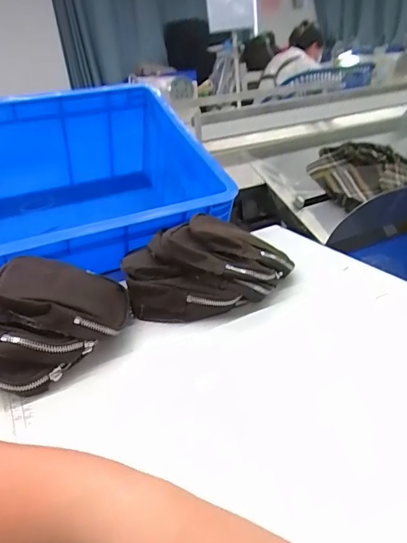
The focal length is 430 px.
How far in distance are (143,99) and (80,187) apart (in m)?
0.229

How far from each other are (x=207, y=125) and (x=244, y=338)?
80.2 cm

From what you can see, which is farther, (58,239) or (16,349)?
(58,239)

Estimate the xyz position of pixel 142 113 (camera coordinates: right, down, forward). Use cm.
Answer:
(-12.6, -32.6, 88.2)

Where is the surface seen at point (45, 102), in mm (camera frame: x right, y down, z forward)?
(-282, -301, 760)

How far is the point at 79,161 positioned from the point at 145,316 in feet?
1.984

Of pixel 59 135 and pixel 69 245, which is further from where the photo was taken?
pixel 59 135

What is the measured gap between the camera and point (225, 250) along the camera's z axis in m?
0.499

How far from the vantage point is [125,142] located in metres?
0.948

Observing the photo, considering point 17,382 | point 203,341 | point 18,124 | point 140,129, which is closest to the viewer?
point 17,382

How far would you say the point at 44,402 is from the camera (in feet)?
1.280

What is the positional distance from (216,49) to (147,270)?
215.5 cm

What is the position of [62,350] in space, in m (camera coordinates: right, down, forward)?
(-0.129, 0.072, 0.391)

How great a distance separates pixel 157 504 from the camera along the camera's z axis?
17.5 centimetres

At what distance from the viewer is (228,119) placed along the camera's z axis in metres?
1.176

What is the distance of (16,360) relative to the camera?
0.379 meters

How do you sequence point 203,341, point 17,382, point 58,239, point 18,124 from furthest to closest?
point 18,124 → point 58,239 → point 203,341 → point 17,382

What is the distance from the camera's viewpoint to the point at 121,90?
2.683ft

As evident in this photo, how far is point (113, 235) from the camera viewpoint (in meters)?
0.582

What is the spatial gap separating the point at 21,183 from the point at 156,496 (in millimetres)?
817

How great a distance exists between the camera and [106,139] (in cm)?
92.1

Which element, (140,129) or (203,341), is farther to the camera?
(140,129)

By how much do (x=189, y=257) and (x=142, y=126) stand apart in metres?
0.512
